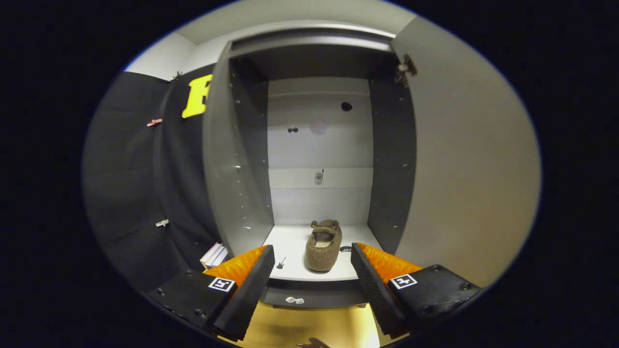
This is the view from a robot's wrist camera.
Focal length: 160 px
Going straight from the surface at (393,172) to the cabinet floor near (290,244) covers 13.9 inches.
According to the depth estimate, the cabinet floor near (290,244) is 16.4 inches from the camera.
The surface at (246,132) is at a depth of 13.5 inches.
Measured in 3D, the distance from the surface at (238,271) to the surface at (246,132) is 13.6 inches.
